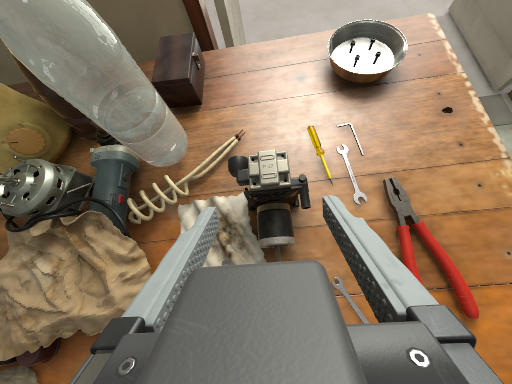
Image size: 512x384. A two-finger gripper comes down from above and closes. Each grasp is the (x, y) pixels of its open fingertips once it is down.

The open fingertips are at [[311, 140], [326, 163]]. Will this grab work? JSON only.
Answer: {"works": false, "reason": "too_narrow"}

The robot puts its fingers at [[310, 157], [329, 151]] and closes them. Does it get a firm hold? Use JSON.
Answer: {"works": true}

